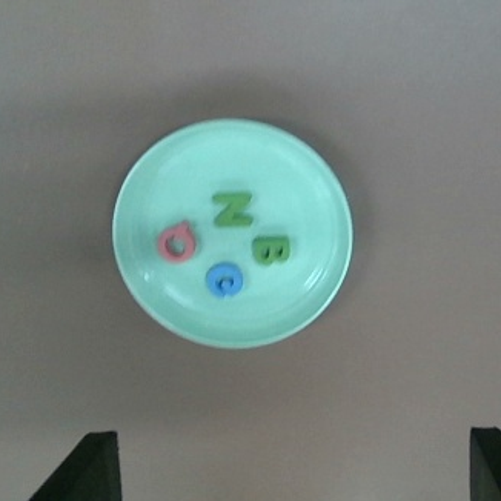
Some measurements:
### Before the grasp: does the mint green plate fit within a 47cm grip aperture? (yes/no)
Yes

